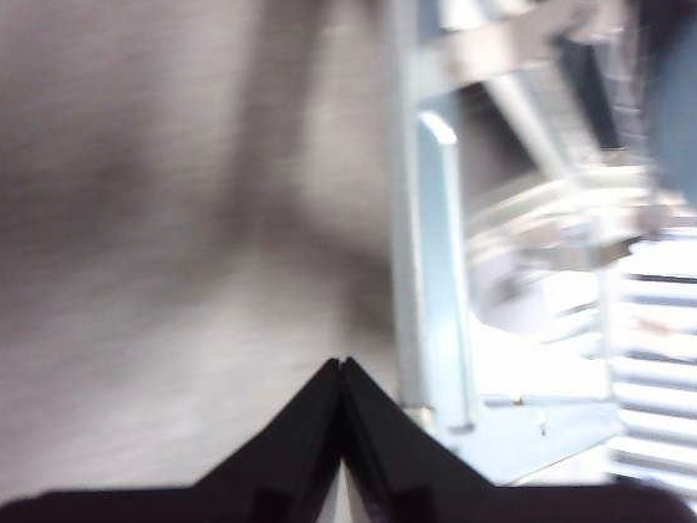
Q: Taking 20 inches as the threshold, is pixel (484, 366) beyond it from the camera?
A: no
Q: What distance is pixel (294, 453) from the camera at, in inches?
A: Maybe 3.4 inches.
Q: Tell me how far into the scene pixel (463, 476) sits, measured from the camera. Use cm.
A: 8.0 centimetres, roughly.
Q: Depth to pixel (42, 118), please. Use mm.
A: About 120 millimetres.
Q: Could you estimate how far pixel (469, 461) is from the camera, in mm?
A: Somewhere near 185 millimetres.
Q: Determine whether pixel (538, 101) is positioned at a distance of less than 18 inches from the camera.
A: yes
